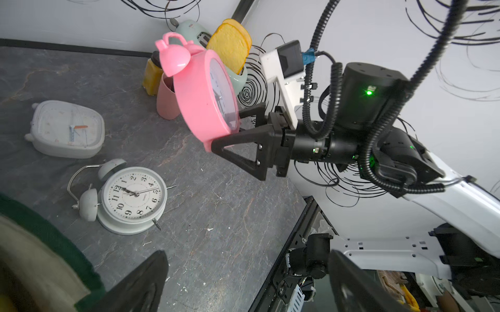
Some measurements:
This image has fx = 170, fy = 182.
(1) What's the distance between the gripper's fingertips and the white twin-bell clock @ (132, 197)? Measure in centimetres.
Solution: about 31.0 centimetres
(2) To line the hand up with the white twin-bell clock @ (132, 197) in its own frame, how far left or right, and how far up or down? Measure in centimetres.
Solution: left 21.3 centimetres, down 11.7 centimetres
